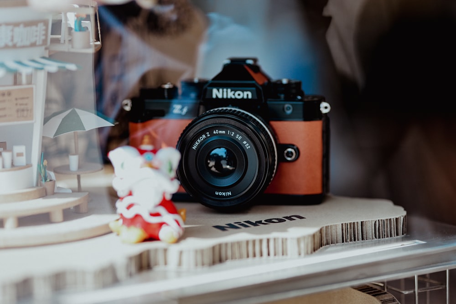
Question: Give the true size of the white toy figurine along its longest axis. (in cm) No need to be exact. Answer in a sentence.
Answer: It measures roughly 5 cm.

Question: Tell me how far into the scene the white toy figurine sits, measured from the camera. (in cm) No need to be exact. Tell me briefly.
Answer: Roughly 47 cm from the viewpoint.

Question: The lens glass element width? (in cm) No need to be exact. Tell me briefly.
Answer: Somewhere near 2 cm.

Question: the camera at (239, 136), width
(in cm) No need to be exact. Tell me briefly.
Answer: Best guess: 15 cm.

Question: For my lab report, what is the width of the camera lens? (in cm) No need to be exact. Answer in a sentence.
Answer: That'd be about 7 cm.

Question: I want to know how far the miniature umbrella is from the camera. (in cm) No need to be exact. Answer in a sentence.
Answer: It's about 52 cm away.

